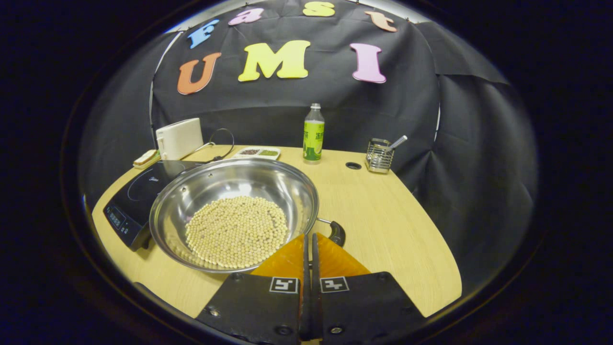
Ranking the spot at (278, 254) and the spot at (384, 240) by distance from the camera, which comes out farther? the spot at (384, 240)
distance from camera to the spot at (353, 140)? about 73.2 cm
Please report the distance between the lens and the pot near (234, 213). about 25.2 cm
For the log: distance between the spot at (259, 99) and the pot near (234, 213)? about 65.1 cm
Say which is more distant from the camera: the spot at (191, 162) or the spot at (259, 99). the spot at (259, 99)
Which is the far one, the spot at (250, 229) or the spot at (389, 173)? the spot at (389, 173)
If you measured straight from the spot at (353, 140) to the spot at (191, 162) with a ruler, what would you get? about 70.2 cm
